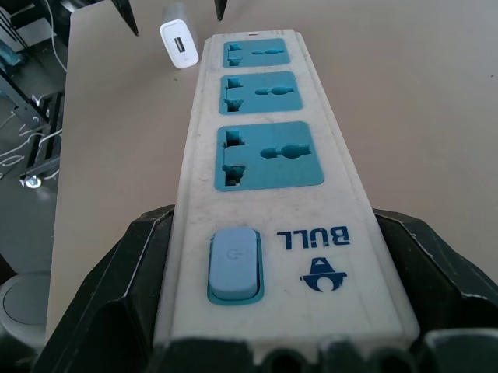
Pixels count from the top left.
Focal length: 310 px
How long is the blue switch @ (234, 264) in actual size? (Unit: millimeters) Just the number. 17
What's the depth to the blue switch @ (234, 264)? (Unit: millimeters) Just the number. 68
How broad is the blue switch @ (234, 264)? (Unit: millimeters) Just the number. 12
